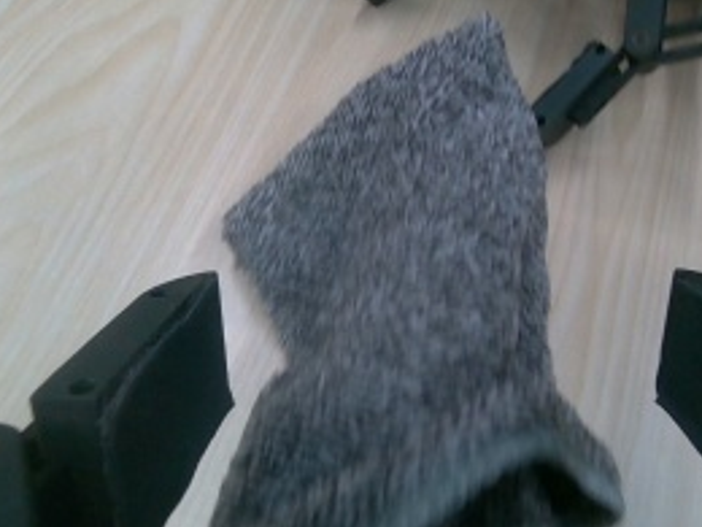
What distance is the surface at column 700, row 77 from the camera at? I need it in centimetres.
23
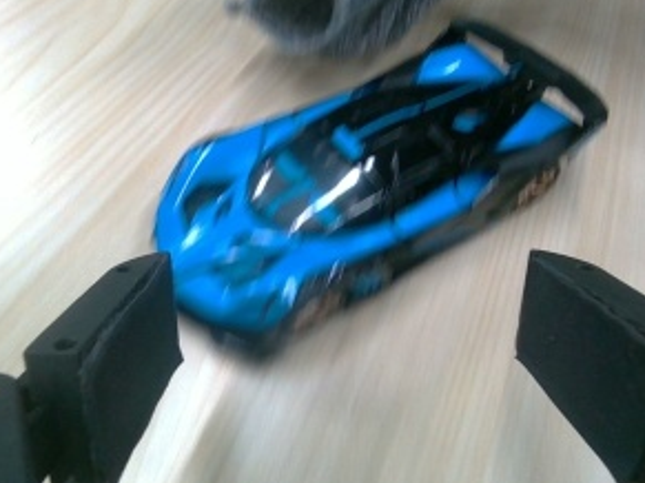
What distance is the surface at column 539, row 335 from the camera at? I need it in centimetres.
8
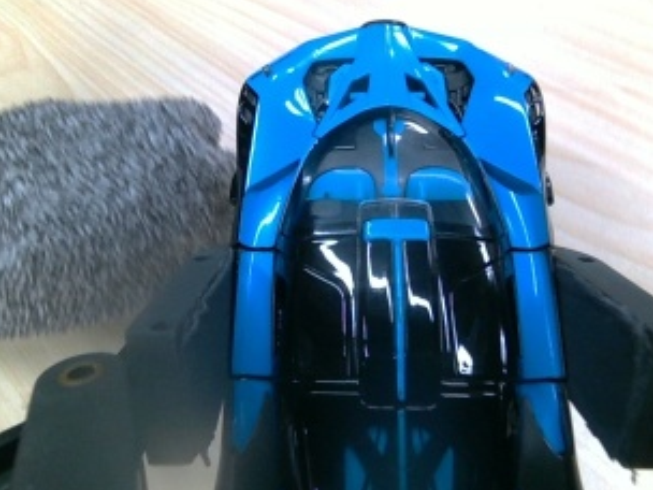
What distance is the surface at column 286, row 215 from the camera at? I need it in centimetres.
8
